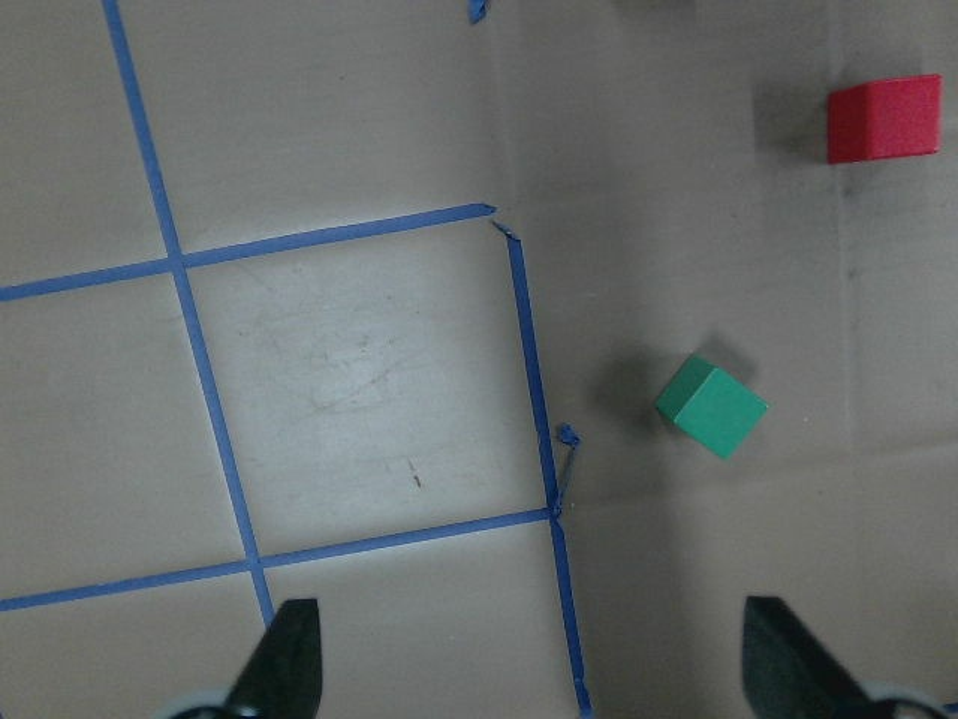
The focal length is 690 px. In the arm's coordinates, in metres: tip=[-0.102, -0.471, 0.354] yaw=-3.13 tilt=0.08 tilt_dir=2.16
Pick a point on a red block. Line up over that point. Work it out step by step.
Red block: at (879, 119)
Spot straight below the gripper: (481, 352)
Gap right in the image ≈ 0.258 m
Gap up in the image ≈ 0.154 m
Image right, in the arm's axes = (cos(yaw), sin(yaw)) = (cos(-3.13), sin(-3.13)) = (-1.000, -0.012)
Image up, in the arm's axes = (-sin(yaw), cos(yaw)) = (0.012, -1.000)
Move = gap right × image right + gap up × image up = 0.258 × (-1.000, -0.012) + 0.154 × (0.012, -1.000) = (-0.256, -0.157) m
Target = tip + move = (-0.102, -0.471) + (-0.256, -0.157) = (-0.358, -0.628) m
Length of the move = √((-0.256)² + (-0.157)²) = 0.300 m
Lined up already (within 0.02 m)? 0.300 ≥ 0.02, so no
